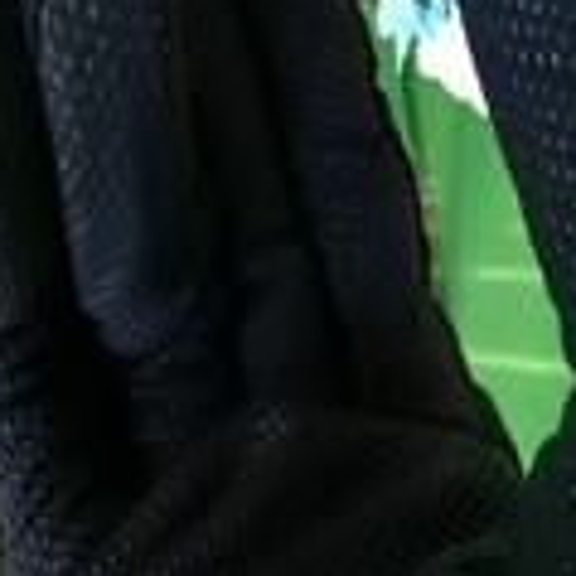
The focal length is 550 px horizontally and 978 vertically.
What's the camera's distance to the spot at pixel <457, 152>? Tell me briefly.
Looks like 87.1 cm.

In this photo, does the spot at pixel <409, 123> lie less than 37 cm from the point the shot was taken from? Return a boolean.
false

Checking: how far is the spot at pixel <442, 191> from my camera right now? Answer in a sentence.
It's about 88.7 cm away.

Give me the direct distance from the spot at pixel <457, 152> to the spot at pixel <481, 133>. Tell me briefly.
~4.1 cm

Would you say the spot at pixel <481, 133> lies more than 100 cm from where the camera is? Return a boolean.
false

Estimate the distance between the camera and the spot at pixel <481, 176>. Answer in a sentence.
I'd say 85.3 cm.

